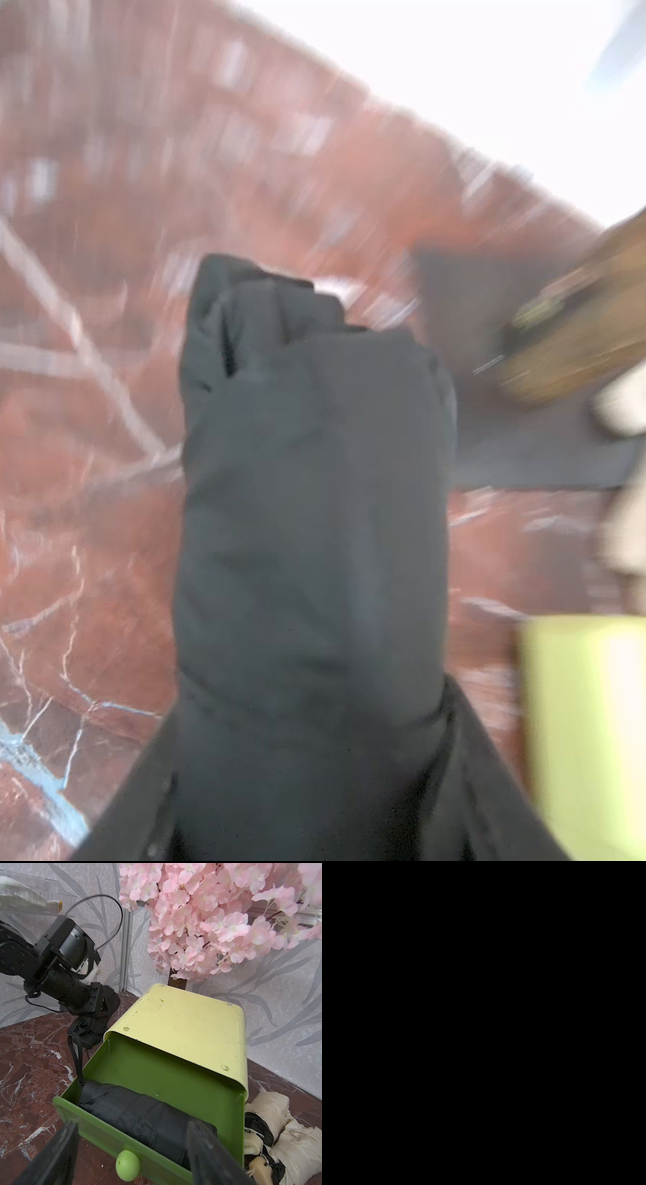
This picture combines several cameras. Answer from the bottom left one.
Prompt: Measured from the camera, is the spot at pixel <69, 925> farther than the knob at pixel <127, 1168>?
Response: yes

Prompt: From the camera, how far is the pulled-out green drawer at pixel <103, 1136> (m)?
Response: 0.174

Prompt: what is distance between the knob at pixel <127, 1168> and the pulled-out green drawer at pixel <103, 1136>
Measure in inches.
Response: 1.4

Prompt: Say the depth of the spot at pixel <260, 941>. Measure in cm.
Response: 31.6

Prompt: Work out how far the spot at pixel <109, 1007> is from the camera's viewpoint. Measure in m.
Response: 0.373

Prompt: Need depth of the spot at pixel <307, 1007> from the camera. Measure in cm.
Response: 55.9

